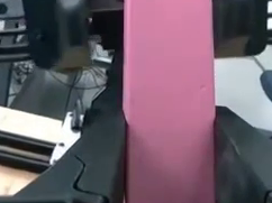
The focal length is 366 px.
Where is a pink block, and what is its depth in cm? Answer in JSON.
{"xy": [168, 106], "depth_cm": 9.6}
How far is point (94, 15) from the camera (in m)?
0.181
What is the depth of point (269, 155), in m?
0.075
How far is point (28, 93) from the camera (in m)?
2.186
